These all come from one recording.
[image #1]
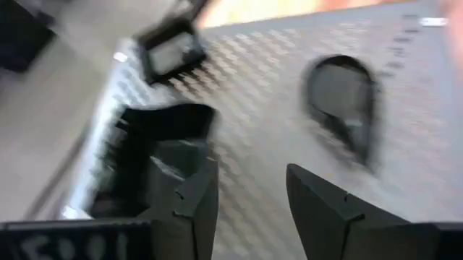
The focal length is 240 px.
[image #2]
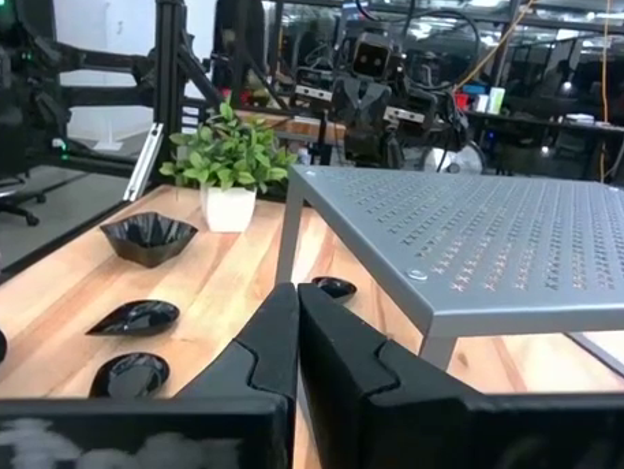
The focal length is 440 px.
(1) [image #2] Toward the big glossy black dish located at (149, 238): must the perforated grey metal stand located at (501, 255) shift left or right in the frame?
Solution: left
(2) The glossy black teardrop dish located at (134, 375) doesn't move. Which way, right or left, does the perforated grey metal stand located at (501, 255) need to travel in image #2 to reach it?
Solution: left
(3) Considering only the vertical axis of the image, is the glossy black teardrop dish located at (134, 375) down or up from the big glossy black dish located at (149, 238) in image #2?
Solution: down
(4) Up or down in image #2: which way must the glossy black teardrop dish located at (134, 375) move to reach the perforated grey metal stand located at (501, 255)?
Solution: up
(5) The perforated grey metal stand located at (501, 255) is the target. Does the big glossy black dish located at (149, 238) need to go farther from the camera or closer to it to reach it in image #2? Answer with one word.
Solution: closer
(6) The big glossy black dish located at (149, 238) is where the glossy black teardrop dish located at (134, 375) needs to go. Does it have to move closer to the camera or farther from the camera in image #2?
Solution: farther
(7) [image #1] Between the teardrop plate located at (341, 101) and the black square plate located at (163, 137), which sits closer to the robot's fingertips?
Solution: the teardrop plate
